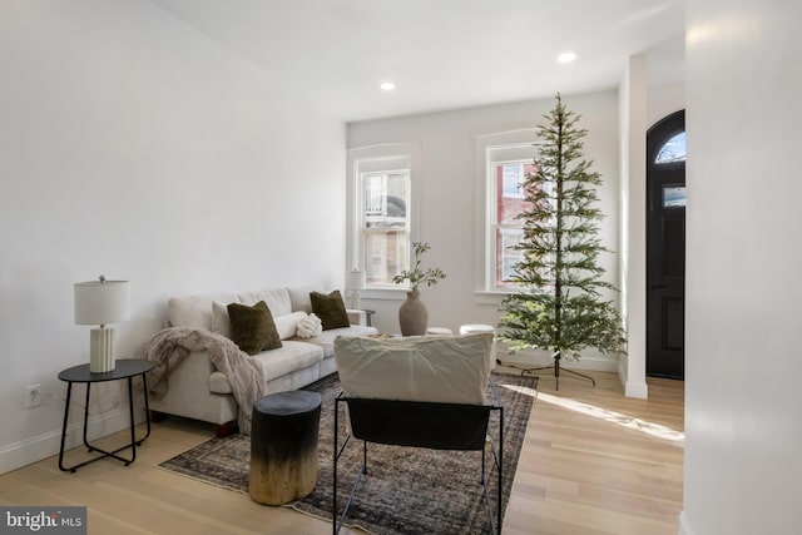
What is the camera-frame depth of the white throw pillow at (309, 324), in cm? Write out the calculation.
Opposite edges: (296, 326), (322, 326)
Physical size across the line of sight ≈ 26.0 cm
Apparent size = 322 - 296 = 26 px
Focal length ≈ 410 px
Depth = focal length · physical size / apparent size = 410 · 26.0 / 26 = 410.0 cm
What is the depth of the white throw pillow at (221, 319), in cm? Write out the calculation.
Opposite edges: (221, 302), (221, 335)
Physical size across the line of sight ≈ 27.1 cm
Apparent size = 335 - 302 = 33 px
Depth = focal length · physical size / apparent size = 410 · 27.1 / 33 = 336.7 cm
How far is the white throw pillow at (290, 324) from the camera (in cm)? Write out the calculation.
Opposite edges: (274, 323), (308, 314)
Physical size across the line of sight ≈ 33.4 cm
Apparent size = √((308 - 274)² + (323 - 314)²) = 35 px
Depth = focal length · physical size / apparent size = 410 · 33.4 / 35 = 391.3 cm
